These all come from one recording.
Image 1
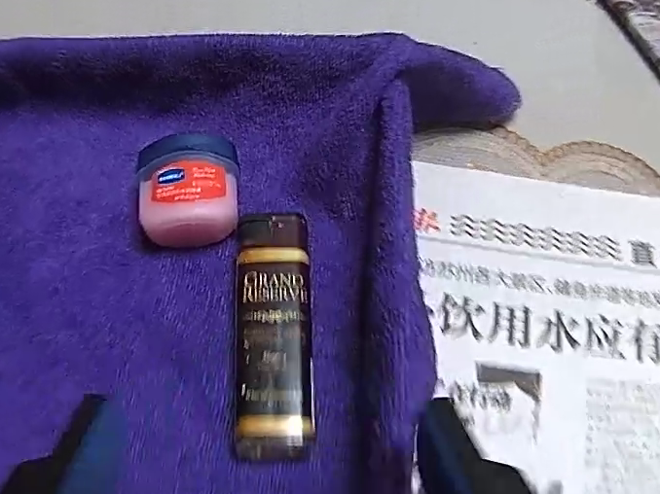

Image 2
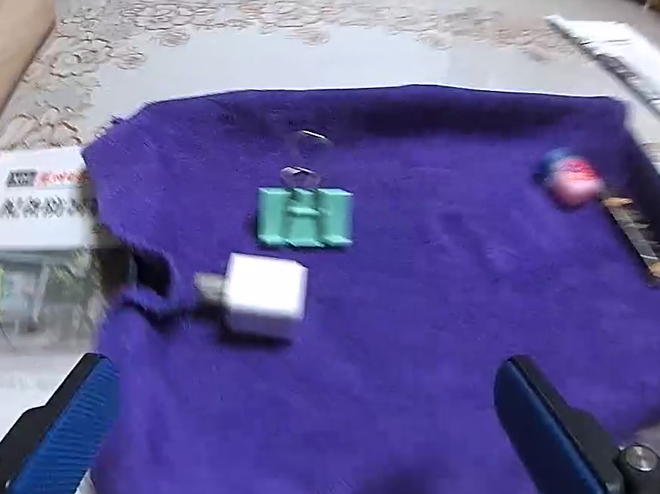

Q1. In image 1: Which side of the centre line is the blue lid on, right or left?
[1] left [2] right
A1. 1

